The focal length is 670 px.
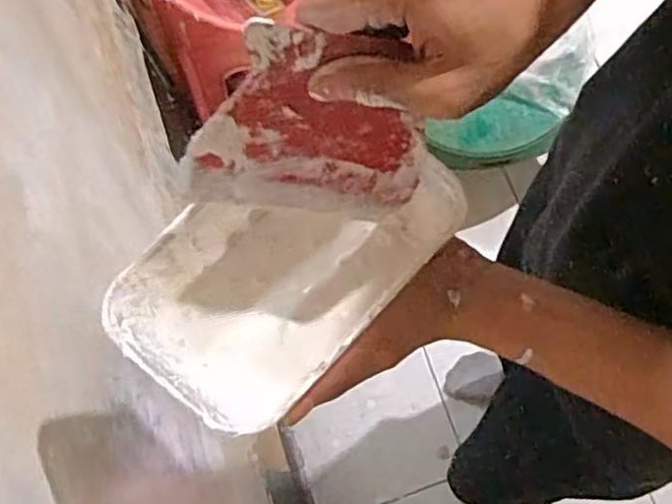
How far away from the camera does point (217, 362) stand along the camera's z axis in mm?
366

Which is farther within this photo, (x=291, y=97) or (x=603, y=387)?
(x=603, y=387)

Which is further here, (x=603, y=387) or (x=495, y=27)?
(x=603, y=387)

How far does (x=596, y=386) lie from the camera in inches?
13.64

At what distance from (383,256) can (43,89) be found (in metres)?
0.43

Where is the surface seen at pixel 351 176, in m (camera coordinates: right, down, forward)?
(0.008, -0.040, 0.354)

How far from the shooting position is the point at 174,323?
1.237ft

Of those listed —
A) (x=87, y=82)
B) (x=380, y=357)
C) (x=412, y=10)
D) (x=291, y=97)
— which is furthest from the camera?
(x=87, y=82)

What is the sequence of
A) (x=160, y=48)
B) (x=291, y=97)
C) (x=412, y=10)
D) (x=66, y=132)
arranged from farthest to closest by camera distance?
(x=160, y=48) → (x=66, y=132) → (x=291, y=97) → (x=412, y=10)

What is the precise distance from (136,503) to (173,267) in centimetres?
24.1

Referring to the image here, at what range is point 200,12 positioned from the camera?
1133 mm

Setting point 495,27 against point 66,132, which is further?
point 66,132

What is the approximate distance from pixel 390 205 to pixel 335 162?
0.146 ft

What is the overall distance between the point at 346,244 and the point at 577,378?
0.14 m

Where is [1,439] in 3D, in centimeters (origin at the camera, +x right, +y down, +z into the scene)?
(-18.0, 10.1, 37.7)

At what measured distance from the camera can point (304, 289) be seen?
0.38m

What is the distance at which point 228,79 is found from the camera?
1.24m

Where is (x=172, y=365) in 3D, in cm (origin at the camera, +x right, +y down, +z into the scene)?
(-8.3, 5.8, 35.1)

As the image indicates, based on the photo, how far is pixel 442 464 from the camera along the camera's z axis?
1.21m

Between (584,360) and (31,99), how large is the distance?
0.51 metres

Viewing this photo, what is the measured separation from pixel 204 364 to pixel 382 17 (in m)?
0.20

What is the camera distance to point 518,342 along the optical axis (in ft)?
1.16

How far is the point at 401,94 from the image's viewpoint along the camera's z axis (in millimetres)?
291
